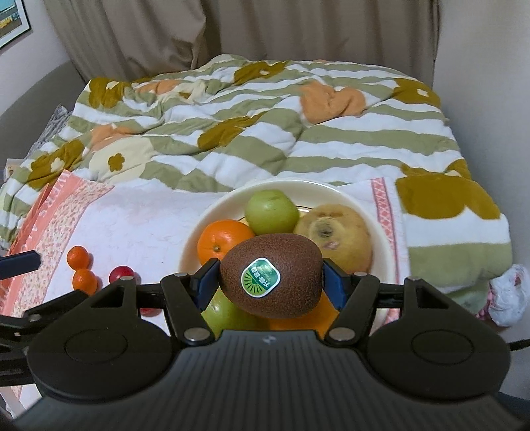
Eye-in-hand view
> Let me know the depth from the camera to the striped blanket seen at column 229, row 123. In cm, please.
about 70.6 cm
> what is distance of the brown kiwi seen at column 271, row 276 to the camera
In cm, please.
about 11.1 cm
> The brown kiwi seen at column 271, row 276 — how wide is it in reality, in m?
about 0.051 m
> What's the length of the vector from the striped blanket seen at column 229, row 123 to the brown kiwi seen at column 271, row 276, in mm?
about 665 mm
